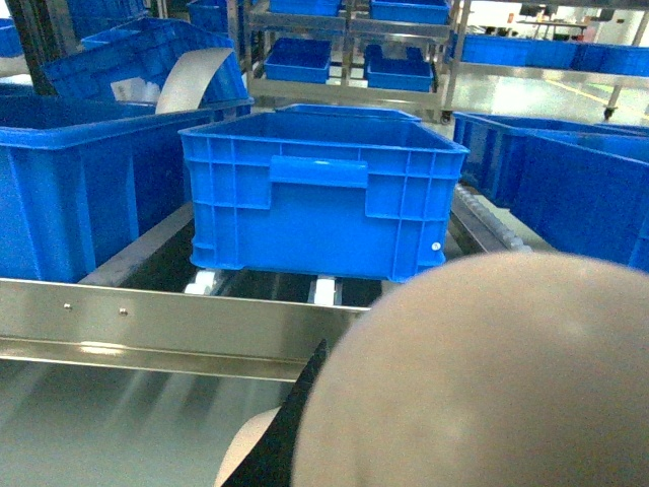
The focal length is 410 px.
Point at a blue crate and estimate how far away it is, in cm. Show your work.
Position in the image: (298, 193)
Edge pixels: (192, 185), (450, 203)
Size in the image = sqrt((450 - 192)^2 + (203 - 185)^2) = 259 px
True size: about 29.6 cm
Distance from the camera = focal length * true size / size in the image = 410 * 29.6 / 259 = 46.9 cm
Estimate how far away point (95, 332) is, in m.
0.432
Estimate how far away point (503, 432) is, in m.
0.057
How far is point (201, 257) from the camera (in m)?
0.510
